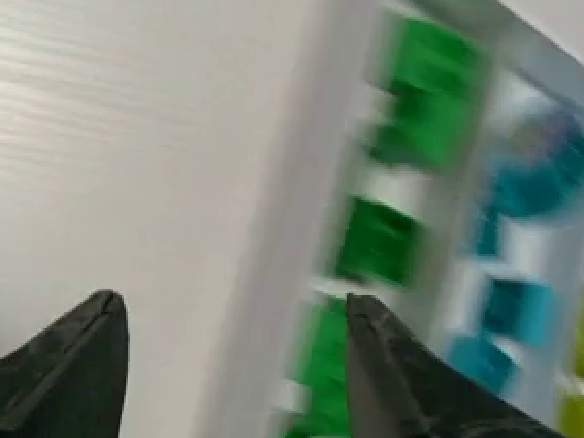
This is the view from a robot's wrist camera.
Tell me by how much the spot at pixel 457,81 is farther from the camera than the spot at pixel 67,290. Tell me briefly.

My estimate is 8.0 cm.

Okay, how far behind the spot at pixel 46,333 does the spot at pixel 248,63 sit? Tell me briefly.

The spot at pixel 248,63 is 22.2 cm farther back.

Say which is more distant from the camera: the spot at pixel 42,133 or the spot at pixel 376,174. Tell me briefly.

The spot at pixel 376,174 is the farther one.

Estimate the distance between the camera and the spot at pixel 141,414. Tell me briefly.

Around 31.9 cm.

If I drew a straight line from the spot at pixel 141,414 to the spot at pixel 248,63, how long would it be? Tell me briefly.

Around 15.0 cm.

